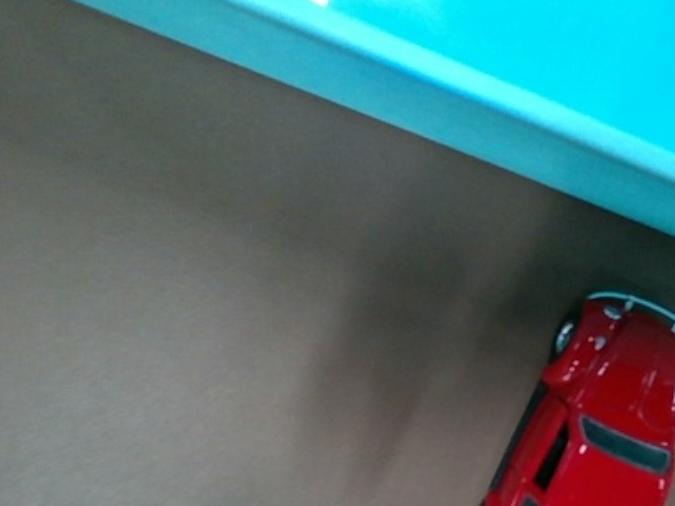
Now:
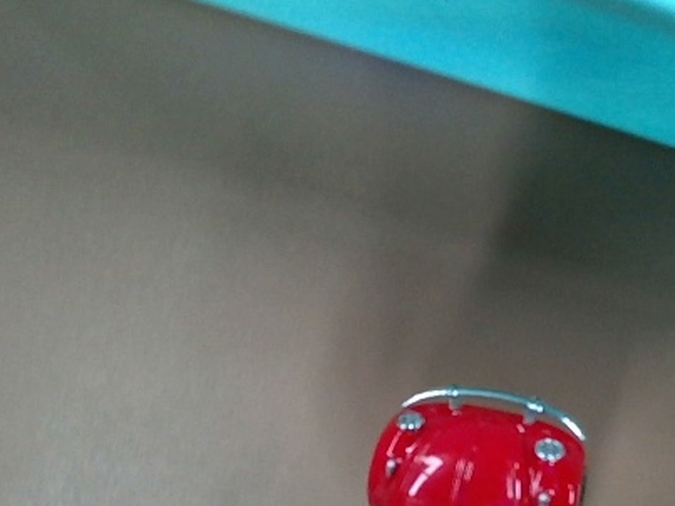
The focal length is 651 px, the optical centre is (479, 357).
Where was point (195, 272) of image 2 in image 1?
[187, 309]
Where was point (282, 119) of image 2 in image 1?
[285, 172]
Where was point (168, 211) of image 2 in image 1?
[167, 250]
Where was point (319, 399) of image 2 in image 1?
[295, 440]
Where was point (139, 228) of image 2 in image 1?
[138, 263]
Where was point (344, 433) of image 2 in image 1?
[317, 474]
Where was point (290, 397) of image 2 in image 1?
[268, 436]
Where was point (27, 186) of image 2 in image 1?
[34, 214]
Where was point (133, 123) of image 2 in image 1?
[141, 163]
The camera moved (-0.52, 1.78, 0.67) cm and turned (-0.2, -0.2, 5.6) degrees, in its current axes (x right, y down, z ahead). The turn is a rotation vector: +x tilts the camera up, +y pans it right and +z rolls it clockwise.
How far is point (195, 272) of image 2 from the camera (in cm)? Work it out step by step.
Same point in image 1: (187, 309)
Lens distortion: small
With the camera's turn undone = (187, 309) rotated by (0.2, 0.2, -5.6) degrees = (186, 335)
Parallax in y = 335 - 272 = 63 px
Pixels from centre = 335 - 357 = -22 px
Depth = (focal length · move down - pixels from centre · move ahead) / parallax = (651 · 1.78 - (-22) · 0.67) / 63 = (1158.78 - (-14.74)) / 63 = 1173.52 / 63 = 18.6 cm
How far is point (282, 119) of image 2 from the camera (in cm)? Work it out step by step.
Same point in image 1: (285, 172)
Lens distortion: small
With the camera's turn undone = (285, 172) rotated by (0.2, 0.2, -5.6) degrees = (270, 189)
Parallax in y = 189 - 119 = 70 px
Pixels from centre = 189 - 357 = -168 px
Depth = (focal length · move down - pixels from centre · move ahead) / parallax = (651 · 1.78 - (-168) · 0.67) / 70 = (1158.78 - (-112.56)) / 70 = 1271.34 / 70 = 18.2 cm
